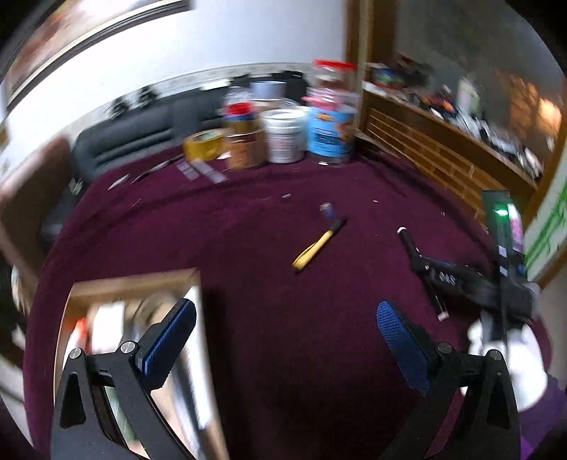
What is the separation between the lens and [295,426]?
134 mm

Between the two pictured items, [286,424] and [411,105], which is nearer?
[286,424]

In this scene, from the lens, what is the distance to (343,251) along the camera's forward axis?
10.76 inches

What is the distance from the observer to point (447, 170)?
0.738 metres

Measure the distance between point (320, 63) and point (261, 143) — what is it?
0.203 metres

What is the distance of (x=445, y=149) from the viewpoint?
2.318 ft

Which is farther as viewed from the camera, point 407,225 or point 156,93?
point 156,93

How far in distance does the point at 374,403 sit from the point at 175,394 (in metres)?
0.182

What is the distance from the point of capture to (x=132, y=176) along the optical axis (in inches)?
17.03

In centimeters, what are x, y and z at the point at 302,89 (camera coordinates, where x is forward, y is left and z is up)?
(124.4, -12.4, 103.7)

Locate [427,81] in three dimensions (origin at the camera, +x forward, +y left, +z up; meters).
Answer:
(0.815, -0.850, 0.938)

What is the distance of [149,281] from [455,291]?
29.6cm

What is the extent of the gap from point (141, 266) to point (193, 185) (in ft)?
0.636

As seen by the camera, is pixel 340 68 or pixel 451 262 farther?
pixel 340 68

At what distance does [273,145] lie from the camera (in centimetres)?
41.4

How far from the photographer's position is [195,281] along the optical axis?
0.652 ft

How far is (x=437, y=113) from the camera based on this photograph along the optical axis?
0.708m

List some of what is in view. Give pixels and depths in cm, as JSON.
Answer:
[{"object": "pen", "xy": [317, 246], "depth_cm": 26.9}, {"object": "tape roll", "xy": [205, 148], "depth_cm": 44.9}, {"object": "cardboard tray", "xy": [142, 282], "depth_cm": 19.2}, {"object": "marker", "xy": [408, 240], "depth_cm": 27.3}]
